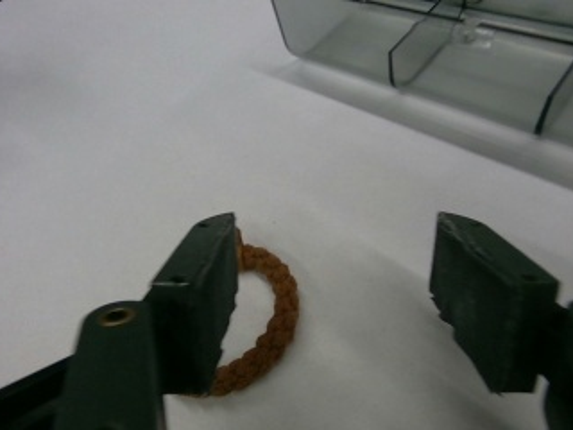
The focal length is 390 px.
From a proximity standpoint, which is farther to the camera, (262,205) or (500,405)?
(262,205)

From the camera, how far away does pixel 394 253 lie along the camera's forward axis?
13.0cm

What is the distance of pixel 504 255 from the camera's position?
0.242 feet

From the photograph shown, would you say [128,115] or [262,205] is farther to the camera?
[128,115]

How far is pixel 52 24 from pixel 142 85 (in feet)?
0.48

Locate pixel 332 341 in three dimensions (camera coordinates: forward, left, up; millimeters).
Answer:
(119, -14, -39)

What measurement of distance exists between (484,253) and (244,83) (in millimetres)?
162

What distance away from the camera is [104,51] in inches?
10.35

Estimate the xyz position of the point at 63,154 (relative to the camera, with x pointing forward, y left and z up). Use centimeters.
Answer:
(20.8, 11.7, 3.2)

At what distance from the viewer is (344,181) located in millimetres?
152

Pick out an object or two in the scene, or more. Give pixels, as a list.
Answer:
- ring (269, 318)

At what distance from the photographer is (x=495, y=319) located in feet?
0.23

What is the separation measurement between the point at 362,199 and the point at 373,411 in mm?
72

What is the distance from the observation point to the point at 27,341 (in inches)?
5.83

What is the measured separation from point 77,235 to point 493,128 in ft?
0.58

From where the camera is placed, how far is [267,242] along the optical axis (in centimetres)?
14.5

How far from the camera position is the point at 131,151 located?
196 mm

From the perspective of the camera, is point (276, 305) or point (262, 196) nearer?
point (276, 305)
